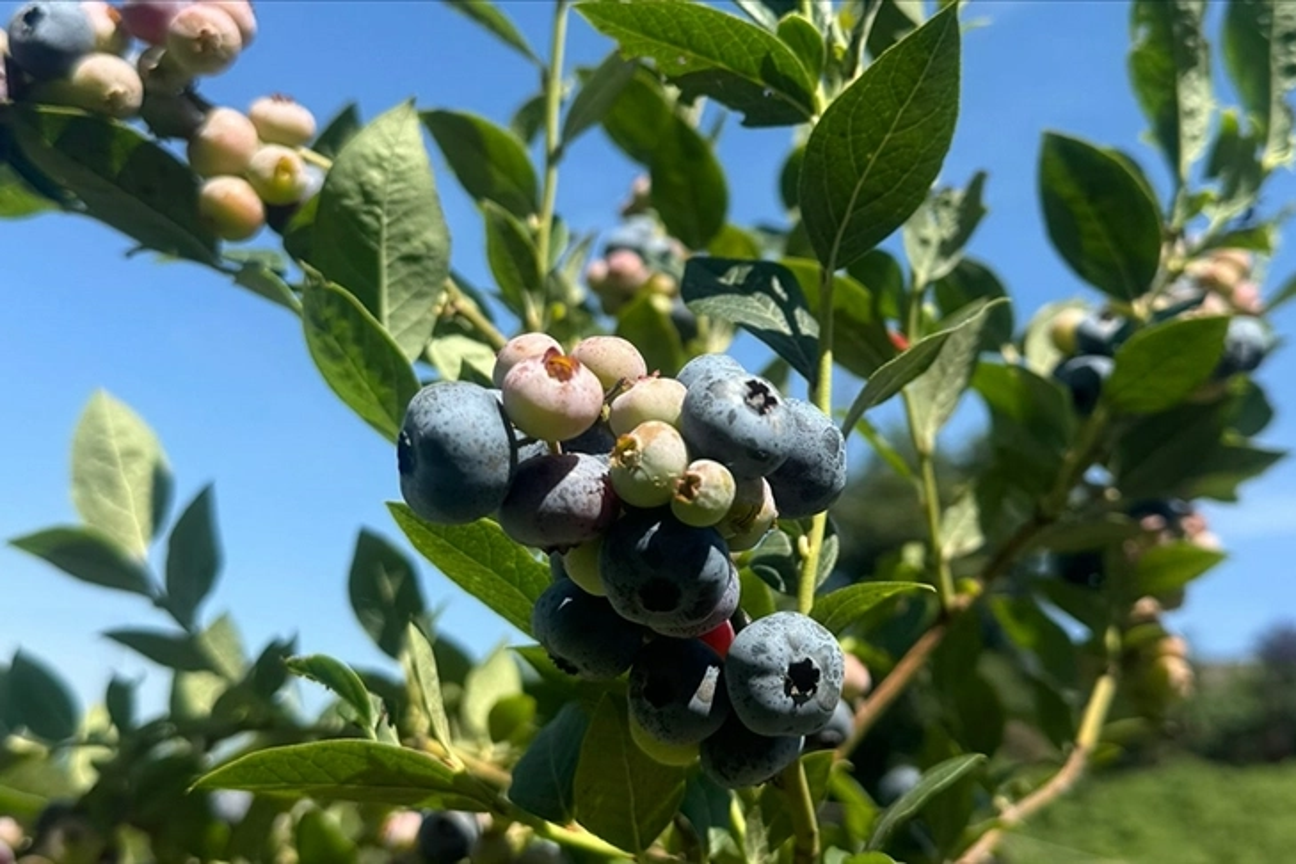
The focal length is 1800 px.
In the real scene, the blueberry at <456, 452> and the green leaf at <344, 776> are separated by 5.0cm, point to point.
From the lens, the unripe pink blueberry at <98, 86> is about 28.5cm away.
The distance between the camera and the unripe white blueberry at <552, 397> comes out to 20.4cm.
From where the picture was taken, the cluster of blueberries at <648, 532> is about 20.3cm away.
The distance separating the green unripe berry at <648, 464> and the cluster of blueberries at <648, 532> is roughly 0.8cm.
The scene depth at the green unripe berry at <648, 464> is 20.1cm.
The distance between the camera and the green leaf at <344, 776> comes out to 22.5cm.
